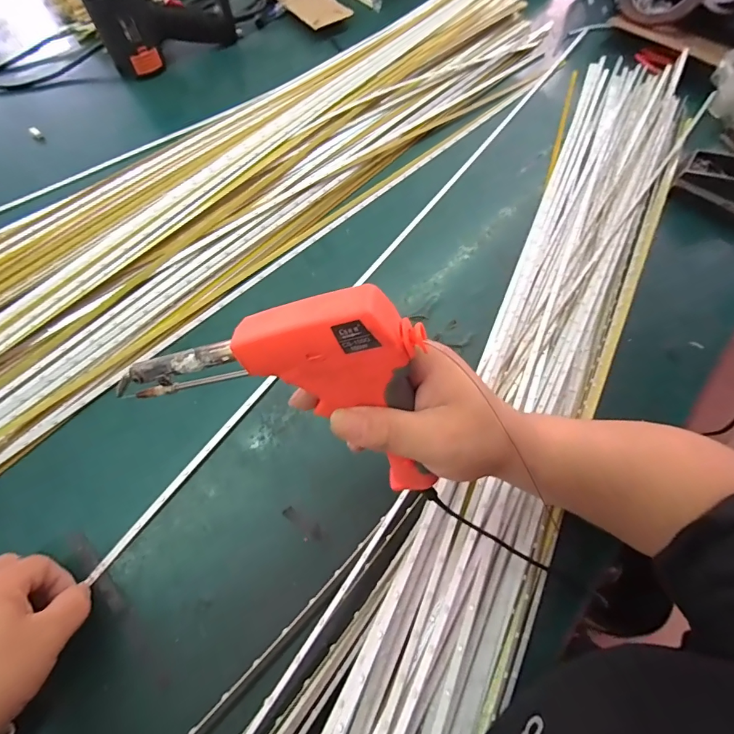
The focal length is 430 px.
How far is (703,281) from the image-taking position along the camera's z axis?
46.1cm

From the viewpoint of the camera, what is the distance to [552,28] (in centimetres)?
66.6

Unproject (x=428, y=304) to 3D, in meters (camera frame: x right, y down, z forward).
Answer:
(0.068, -0.071, 0.453)

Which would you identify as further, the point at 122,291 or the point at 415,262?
the point at 415,262

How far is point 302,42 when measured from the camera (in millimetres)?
644

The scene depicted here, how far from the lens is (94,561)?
0.358 m

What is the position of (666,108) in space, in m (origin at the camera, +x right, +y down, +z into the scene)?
(0.429, -0.372, 0.563)

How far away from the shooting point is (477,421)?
0.737 ft

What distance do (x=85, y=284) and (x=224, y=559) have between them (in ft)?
0.930

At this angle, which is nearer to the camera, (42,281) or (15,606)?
(15,606)

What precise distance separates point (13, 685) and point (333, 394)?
0.242 meters

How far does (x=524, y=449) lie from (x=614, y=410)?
0.673ft

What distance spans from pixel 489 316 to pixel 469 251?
88 mm

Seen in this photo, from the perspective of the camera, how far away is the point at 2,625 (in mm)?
271

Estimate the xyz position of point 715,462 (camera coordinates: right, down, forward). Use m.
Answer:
(0.253, 0.066, 0.313)

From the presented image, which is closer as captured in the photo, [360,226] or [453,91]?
[360,226]

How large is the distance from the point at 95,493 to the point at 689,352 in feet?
1.899

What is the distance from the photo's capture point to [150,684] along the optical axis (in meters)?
0.329

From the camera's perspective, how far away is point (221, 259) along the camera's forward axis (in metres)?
0.447

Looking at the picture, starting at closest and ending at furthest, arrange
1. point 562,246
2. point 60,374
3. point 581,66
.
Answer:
point 60,374, point 562,246, point 581,66

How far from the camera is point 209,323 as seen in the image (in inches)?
16.99

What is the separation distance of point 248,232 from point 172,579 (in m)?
0.332

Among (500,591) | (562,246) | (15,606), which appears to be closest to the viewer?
(15,606)
